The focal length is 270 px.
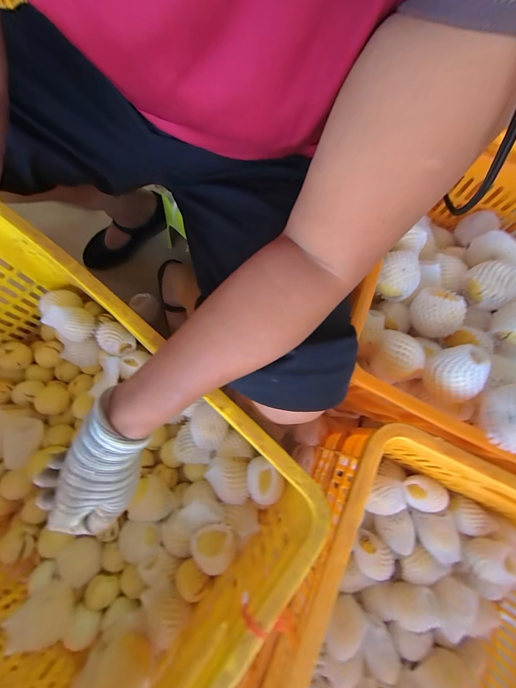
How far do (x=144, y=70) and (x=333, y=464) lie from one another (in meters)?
0.46

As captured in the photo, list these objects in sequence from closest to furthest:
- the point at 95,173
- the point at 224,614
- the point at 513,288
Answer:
the point at 224,614 → the point at 513,288 → the point at 95,173

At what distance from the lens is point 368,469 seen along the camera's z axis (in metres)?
0.28

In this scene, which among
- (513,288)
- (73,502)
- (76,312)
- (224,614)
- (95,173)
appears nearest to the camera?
(73,502)

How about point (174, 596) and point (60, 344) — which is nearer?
point (174, 596)

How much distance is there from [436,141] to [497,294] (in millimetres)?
338

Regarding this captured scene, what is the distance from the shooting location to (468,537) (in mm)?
462

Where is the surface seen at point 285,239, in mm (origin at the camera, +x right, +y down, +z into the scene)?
(24, -90, 232)

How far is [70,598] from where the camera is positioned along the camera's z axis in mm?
382

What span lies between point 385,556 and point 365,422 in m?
0.22

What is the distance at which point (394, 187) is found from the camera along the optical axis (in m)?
0.17

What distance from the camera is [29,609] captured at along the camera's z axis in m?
0.37

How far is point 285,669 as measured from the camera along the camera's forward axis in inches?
11.19

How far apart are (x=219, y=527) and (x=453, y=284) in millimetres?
497

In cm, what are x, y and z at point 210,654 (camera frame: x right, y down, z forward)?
(-4.5, 29.8, 25.8)

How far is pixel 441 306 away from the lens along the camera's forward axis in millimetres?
359

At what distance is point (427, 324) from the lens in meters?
0.38

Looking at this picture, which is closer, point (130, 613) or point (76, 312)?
point (130, 613)

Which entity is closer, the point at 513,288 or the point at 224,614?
the point at 224,614

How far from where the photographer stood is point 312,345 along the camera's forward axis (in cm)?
25.0

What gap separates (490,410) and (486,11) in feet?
1.10

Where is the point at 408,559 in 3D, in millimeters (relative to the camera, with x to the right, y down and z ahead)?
(249, 356, 443)

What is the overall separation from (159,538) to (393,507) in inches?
14.94
